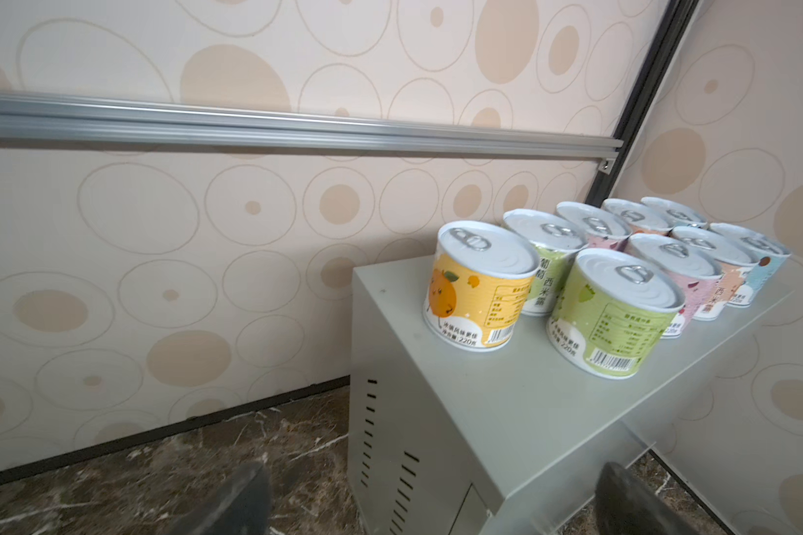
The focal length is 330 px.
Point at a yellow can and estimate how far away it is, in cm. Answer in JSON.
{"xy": [486, 262], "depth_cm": 21.9}
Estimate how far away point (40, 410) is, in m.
0.437
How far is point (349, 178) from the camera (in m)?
0.463
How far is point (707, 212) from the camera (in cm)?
55.9
